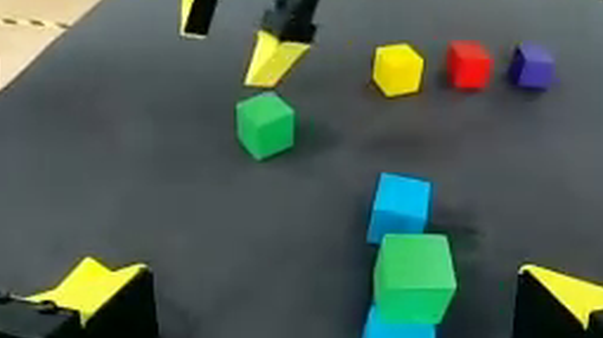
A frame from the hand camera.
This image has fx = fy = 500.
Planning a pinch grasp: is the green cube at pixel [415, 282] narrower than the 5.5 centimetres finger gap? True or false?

True

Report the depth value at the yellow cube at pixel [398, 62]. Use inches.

Depth: 16.1 inches.

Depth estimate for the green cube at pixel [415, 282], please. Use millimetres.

It's roughly 194 millimetres from the lens.

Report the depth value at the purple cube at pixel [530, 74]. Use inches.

17.4 inches, roughly.

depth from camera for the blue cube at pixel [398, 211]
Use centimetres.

It's about 26.8 centimetres away.

